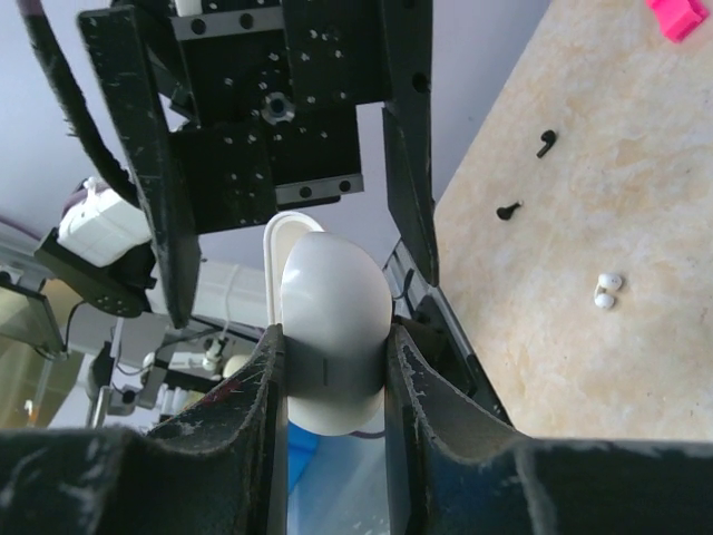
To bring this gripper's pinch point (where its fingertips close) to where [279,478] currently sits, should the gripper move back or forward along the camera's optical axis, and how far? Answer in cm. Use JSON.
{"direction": "back", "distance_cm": 5.8}

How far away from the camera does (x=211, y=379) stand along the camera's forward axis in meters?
1.494

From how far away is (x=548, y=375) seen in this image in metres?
0.405

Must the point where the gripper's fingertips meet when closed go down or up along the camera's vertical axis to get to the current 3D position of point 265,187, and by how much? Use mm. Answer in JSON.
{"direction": "up", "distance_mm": 59}

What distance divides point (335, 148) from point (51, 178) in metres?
0.708

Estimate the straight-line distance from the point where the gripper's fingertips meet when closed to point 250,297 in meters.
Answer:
0.376

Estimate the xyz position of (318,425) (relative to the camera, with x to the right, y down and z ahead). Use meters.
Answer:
(-0.011, 0.044, 0.133)

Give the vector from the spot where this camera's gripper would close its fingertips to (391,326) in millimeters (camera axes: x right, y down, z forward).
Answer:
(14, -5, -10)

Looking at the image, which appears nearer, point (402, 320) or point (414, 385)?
point (414, 385)

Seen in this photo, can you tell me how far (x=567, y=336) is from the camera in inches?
15.83

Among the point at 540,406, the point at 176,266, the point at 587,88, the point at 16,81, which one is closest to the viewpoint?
the point at 176,266

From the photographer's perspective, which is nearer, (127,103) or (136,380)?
(127,103)

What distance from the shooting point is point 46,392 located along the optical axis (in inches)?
132.65

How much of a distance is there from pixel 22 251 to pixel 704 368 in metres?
0.912

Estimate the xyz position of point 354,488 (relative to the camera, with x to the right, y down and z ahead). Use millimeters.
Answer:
(-2, 302, 654)

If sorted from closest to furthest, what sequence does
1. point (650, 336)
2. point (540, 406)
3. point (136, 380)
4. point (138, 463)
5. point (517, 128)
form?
point (138, 463) → point (650, 336) → point (540, 406) → point (517, 128) → point (136, 380)

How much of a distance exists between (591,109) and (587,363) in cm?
26.6

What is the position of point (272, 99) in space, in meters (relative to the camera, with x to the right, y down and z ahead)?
(-0.037, -0.074, 0.212)

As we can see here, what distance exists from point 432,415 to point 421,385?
0.015 m

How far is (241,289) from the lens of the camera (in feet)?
1.674

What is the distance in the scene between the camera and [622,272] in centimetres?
37.3

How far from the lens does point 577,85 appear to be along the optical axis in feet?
1.711

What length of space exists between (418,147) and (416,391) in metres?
0.116

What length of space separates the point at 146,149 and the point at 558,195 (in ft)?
1.363

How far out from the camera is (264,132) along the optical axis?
0.706ft

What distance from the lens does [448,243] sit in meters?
0.676

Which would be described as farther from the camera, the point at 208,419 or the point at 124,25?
the point at 124,25
